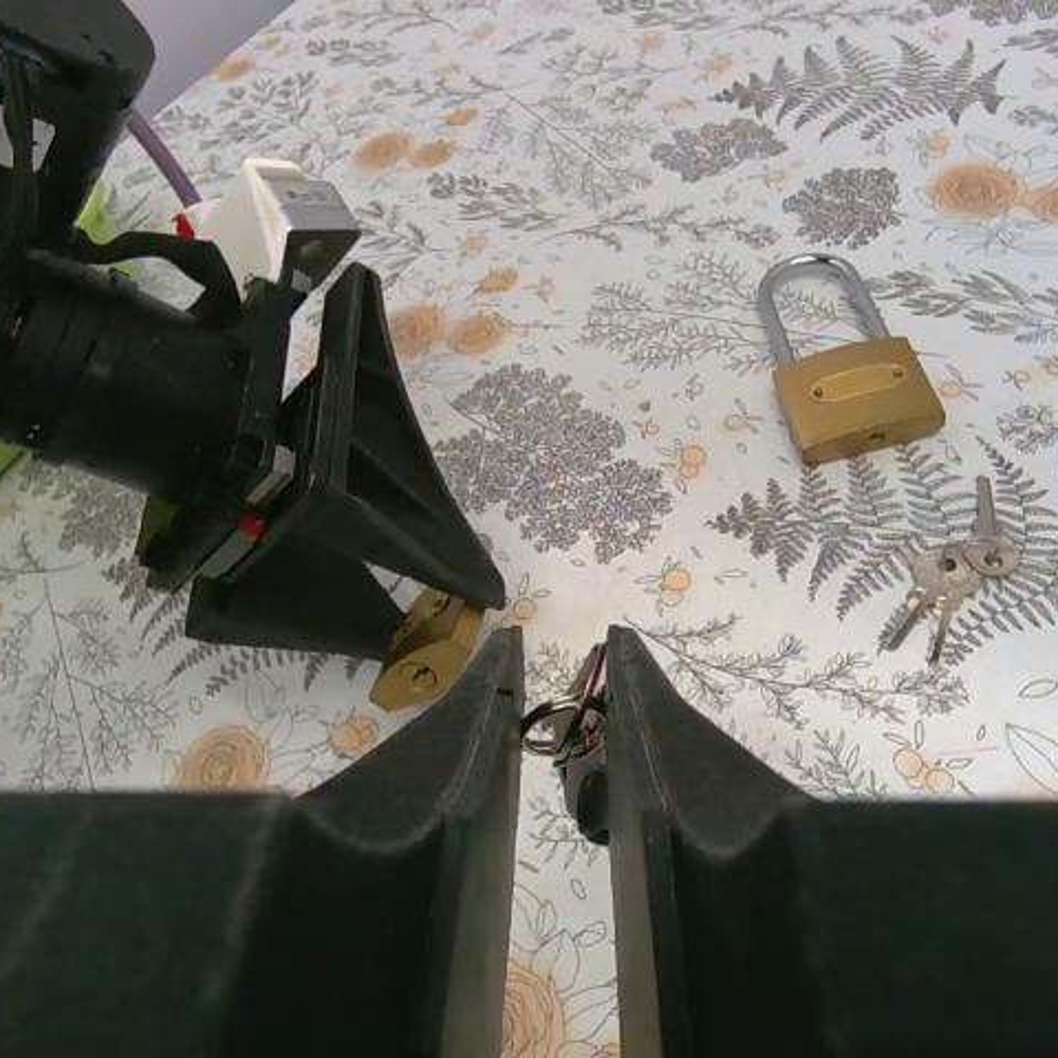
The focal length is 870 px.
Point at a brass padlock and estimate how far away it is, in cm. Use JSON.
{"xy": [860, 397], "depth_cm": 34.1}
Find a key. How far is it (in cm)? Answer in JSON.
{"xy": [942, 574], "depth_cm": 30.9}
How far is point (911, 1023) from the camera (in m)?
0.029
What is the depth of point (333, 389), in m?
0.250
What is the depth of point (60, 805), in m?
0.035
